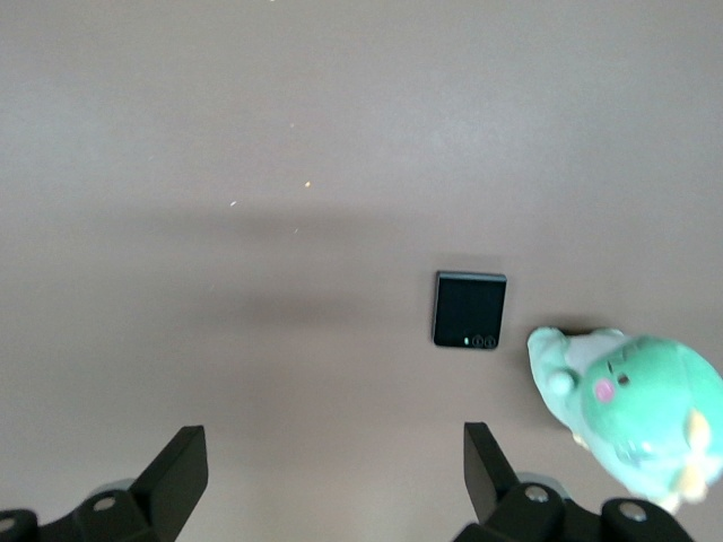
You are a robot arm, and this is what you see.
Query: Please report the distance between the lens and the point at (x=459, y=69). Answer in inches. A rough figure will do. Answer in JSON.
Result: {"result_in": 17}
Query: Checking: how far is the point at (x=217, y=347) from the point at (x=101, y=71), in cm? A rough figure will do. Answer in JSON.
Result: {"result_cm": 31}
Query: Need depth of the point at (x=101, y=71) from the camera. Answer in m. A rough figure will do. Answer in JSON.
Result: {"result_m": 0.44}
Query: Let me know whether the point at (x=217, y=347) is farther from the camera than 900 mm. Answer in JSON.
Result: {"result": false}
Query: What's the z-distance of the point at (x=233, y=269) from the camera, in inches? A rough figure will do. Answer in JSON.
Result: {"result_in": 19}
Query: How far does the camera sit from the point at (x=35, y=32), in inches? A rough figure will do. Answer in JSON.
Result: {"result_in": 17}
